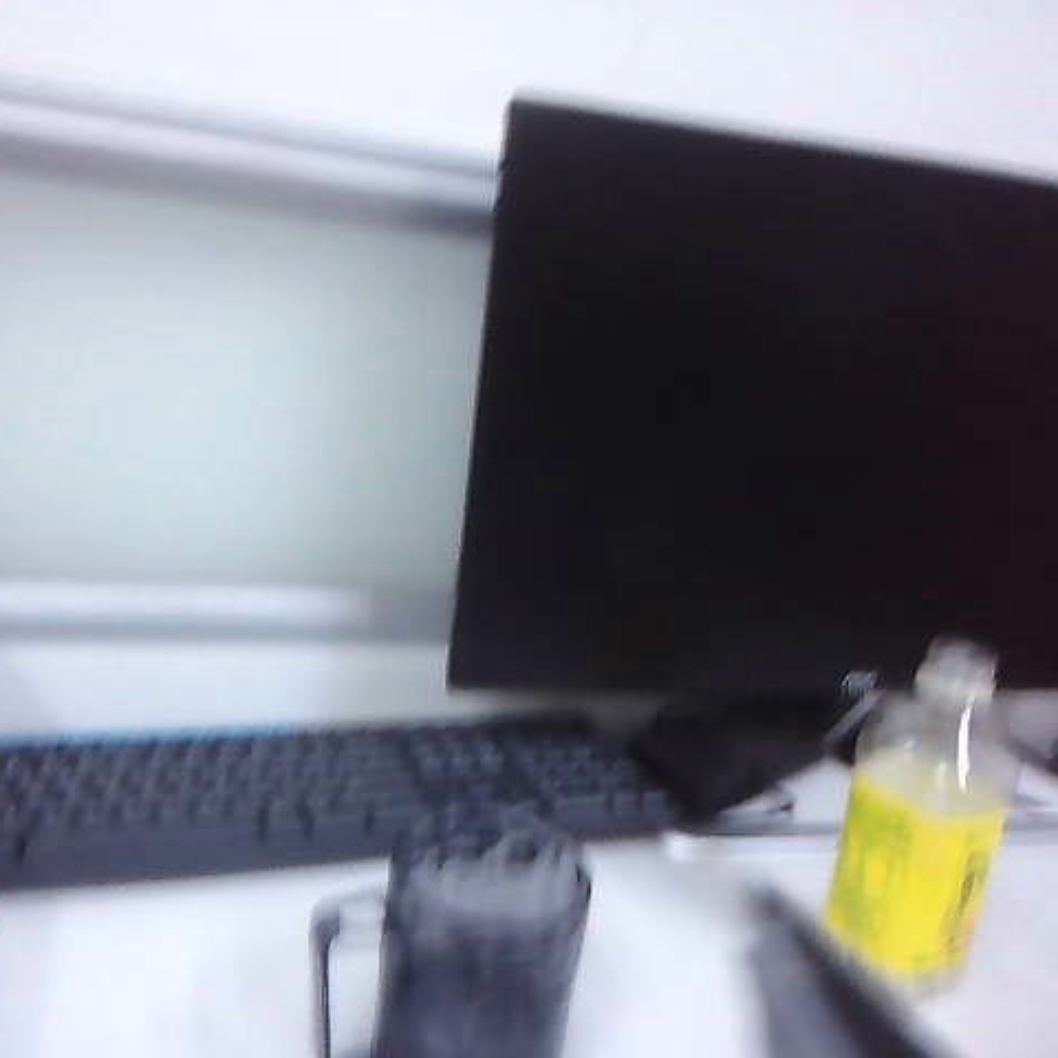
- What is the depth value of the cup?
- Around 342 millimeters.
- Actual length of the bottle, please.
- That's around 163 millimeters.
